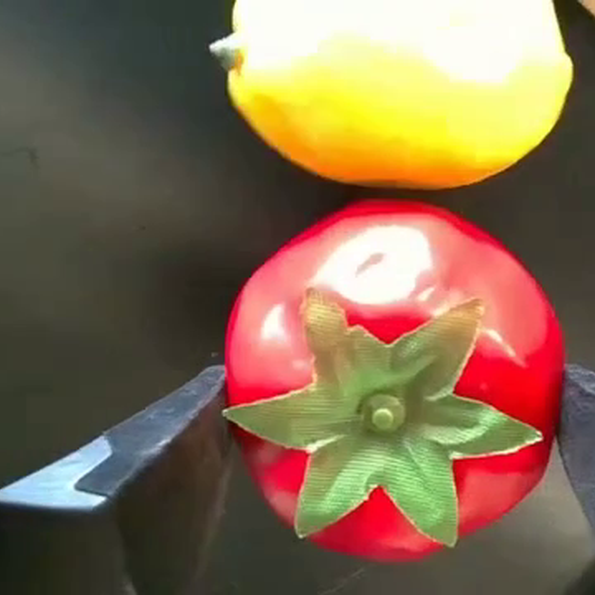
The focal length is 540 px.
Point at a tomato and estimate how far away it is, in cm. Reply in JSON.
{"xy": [397, 344], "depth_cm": 8.6}
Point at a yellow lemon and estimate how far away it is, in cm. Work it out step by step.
Position in the image: (400, 91)
Edge pixels: (230, 94), (566, 94)
Size in pixels = 566 - 230 = 336 px
Actual size ~ 6.2 cm
Distance = focal length * actual size / size in pixels = 540 * 6.2 / 336 = 10.0 cm
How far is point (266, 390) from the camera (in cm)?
9.1
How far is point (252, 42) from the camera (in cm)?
9.4
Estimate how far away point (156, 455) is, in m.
0.069
